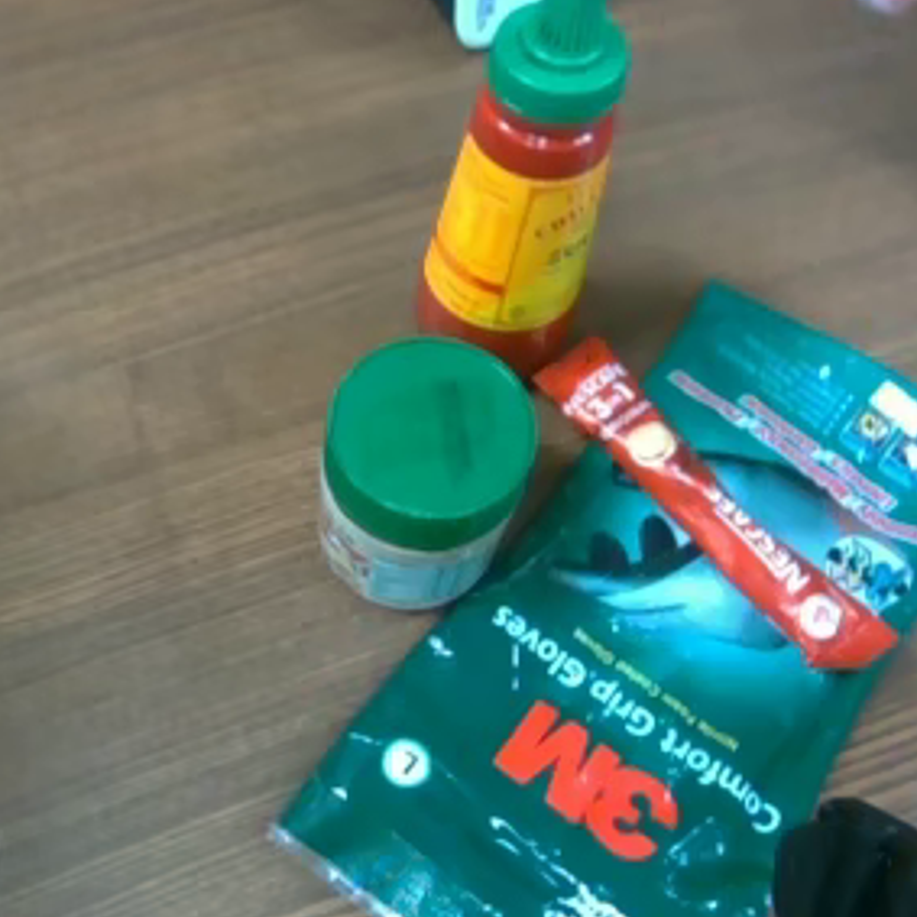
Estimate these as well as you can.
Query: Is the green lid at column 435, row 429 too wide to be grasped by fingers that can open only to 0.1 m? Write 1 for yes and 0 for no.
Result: 0
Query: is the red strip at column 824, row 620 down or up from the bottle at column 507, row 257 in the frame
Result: Down
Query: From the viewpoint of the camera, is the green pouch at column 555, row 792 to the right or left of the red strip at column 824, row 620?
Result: Left
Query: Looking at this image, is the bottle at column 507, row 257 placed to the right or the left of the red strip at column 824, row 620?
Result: Left
